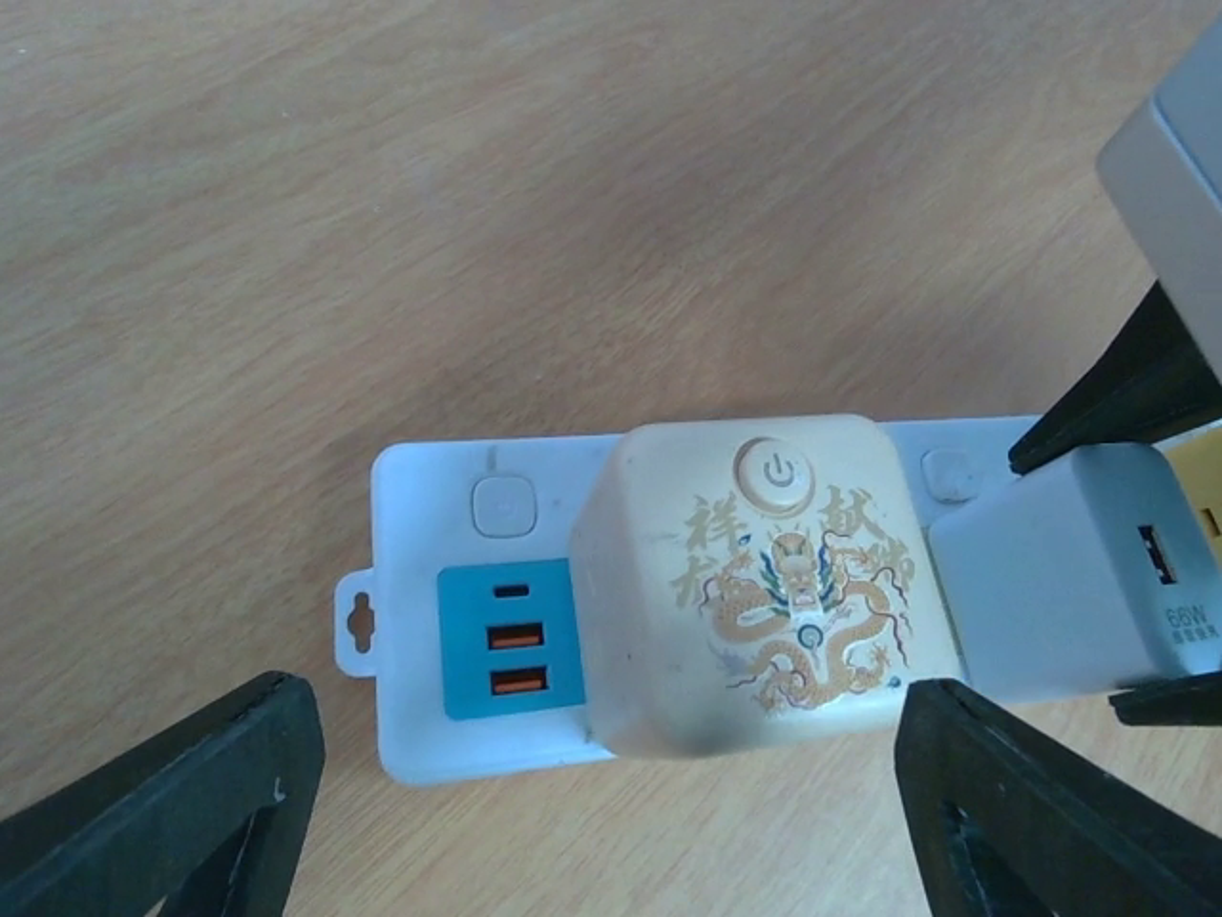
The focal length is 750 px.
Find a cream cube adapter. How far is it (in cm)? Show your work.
Position in the image: (757, 593)
Edges: (741, 420), (782, 742)
Span in the image = √((782 - 741)² + (742 - 420)²) = 325 px
Physical span ≈ 5.4 cm
Distance = focal length · physical span / span in the image = 750 · 5.4 / 325 = 12.5 cm
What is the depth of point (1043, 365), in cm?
27.3
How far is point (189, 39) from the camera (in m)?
0.251
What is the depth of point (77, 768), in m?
0.169
